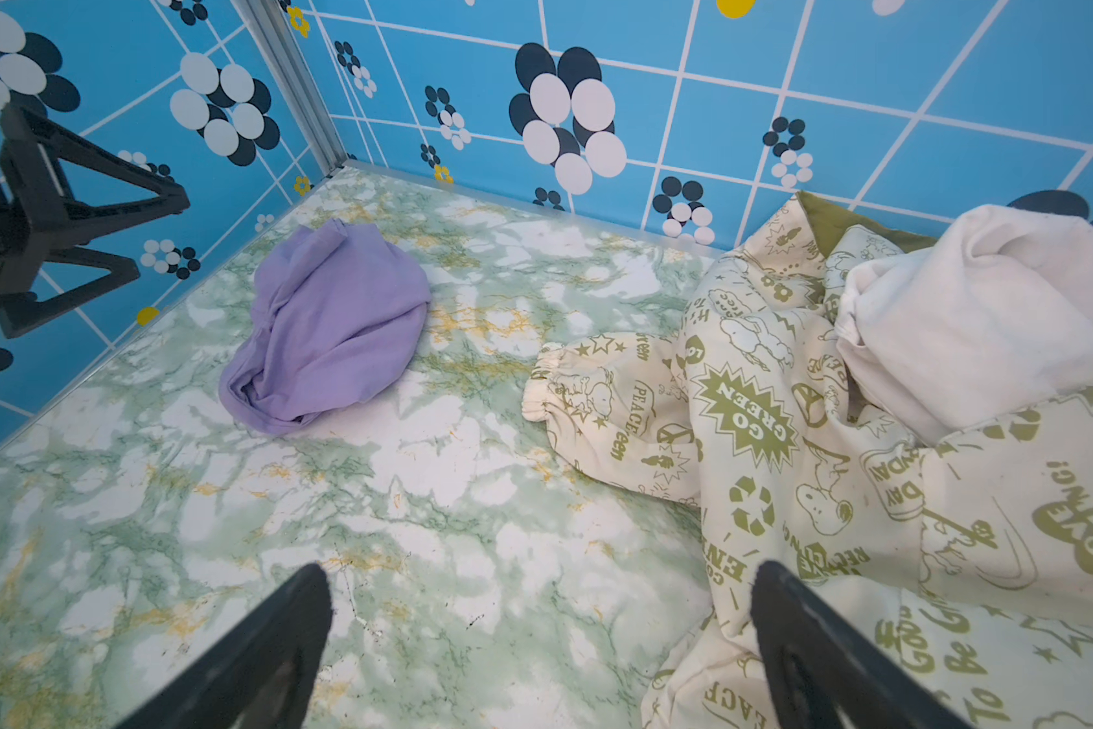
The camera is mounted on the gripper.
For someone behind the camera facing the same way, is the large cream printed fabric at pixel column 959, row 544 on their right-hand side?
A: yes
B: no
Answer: A
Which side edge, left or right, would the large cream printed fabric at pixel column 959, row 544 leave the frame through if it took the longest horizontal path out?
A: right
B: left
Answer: B
